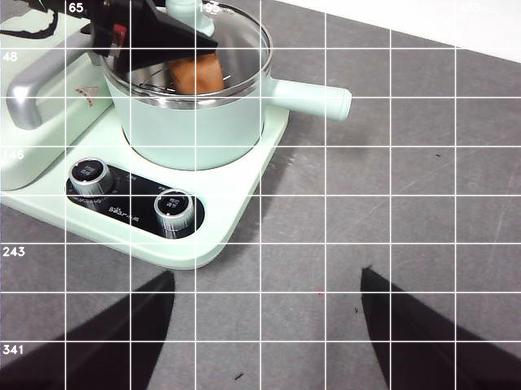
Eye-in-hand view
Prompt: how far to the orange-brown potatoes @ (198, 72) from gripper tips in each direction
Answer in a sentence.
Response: I can touch the orange-brown potatoes @ (198, 72) with my fingertips by moving 6.4 centimeters to the left, 5.4 centimeters up and 25.3 centimeters forward.

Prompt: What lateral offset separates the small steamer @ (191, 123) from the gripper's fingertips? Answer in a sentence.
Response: The lateral shift required before the jaws line up with the small steamer @ (191, 123) is 6.5 centimeters to the left.

